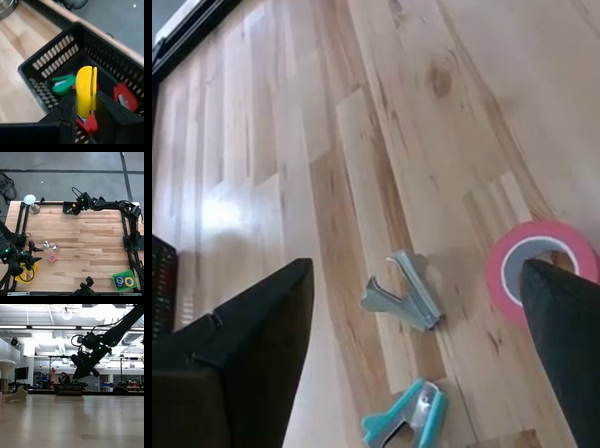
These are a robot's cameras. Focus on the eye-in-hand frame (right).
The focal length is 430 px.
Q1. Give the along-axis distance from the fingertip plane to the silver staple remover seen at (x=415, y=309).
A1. 6.1 in

